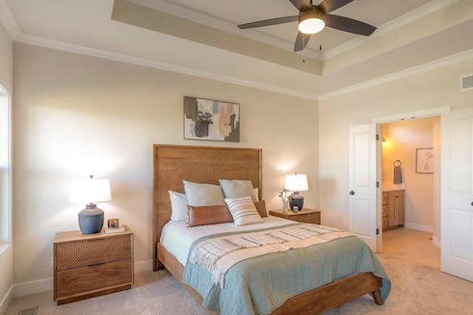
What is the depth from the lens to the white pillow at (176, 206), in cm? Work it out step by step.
Edges: (177, 191), (179, 221)
Actual size across the line of sight ≈ 37.9 cm
Size in pixels = √((179 − 177)² + (221 − 191)²) = 30 px
Focal length ≈ 280 px
Distance = focal length × actual size ÷ size in pixels = 280 × 37.9 ÷ 30 = 353.7 cm
